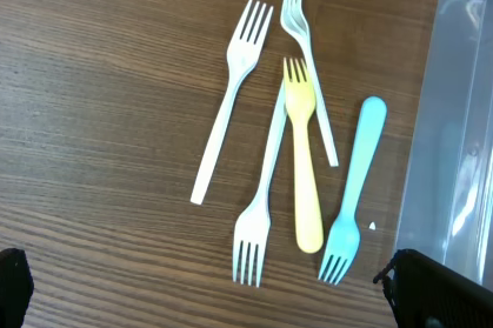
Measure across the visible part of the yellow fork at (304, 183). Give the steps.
Real span ≈ 15.5 cm
Opposite edges: (297, 60), (309, 252)
Span in the image = √((309 - 297)² + (252 - 60)²) = 192 px
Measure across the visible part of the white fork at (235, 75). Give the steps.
Real span ≈ 17.6 cm
Opposite edges: (193, 202), (260, 3)
Span in the image = √((260 - 193)² + (202 - 3)²) = 210 px
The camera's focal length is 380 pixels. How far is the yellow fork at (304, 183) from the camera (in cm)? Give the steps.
Depth = focal length × real span / span in the image = 380 × 15.5 / 192 = 30.7 cm
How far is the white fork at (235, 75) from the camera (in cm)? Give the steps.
Depth = focal length × real span / span in the image = 380 × 17.6 / 210 = 31.8 cm
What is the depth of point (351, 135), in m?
0.317
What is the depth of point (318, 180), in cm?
31.1
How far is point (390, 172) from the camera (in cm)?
31.5
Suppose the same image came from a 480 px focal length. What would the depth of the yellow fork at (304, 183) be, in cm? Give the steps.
Depth = focal length × real span / span in the image = 480 × 15.5 / 192 = 38.8 cm
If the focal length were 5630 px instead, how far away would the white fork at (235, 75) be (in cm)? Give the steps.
Depth = focal length × real span / span in the image = 5630 × 17.6 / 210 = 471.8 cm
